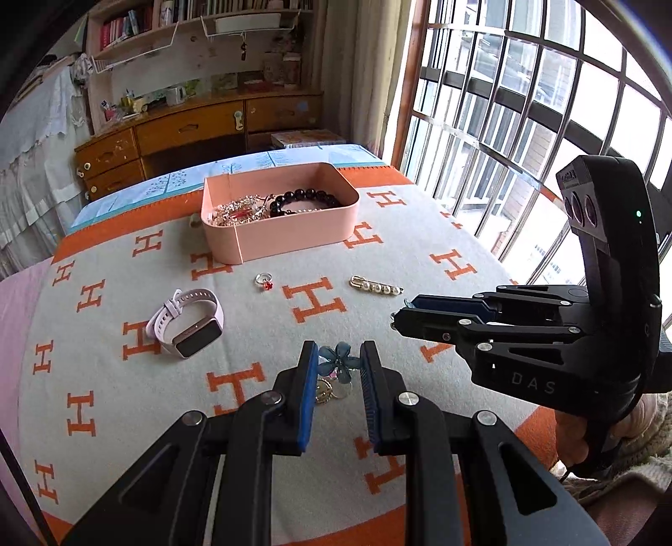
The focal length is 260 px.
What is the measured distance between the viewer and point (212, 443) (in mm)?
62

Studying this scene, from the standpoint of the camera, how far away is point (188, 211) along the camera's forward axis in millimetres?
321

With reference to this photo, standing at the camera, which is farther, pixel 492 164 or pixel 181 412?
pixel 492 164

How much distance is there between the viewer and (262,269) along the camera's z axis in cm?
25.7

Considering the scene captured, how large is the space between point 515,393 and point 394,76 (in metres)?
0.786

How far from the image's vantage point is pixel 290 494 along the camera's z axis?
12.7 cm

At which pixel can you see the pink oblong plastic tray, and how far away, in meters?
(294, 242), 0.269 meters

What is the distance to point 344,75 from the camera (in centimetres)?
77.0

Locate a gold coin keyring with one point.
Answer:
(325,393)

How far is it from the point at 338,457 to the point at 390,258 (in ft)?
0.681

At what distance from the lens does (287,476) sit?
0.136m

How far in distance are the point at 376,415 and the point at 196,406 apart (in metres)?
0.154

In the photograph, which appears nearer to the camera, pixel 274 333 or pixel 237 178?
pixel 274 333

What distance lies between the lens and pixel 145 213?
31.7 cm

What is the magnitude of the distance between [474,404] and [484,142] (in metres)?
0.727

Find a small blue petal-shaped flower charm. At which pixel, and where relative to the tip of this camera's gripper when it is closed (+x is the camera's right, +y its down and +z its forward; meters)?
(336, 364), offset (0.001, 0.005, -0.008)

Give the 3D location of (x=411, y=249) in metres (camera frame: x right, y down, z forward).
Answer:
(0.092, -0.042, 0.298)

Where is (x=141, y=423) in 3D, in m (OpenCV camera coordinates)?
(-0.153, 0.111, 0.139)

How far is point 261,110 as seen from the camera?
2.875ft

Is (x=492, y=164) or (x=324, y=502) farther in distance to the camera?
(x=492, y=164)
